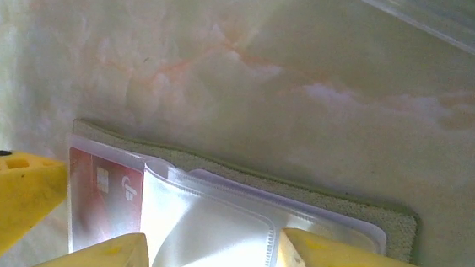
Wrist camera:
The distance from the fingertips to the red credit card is 7.6 centimeters.
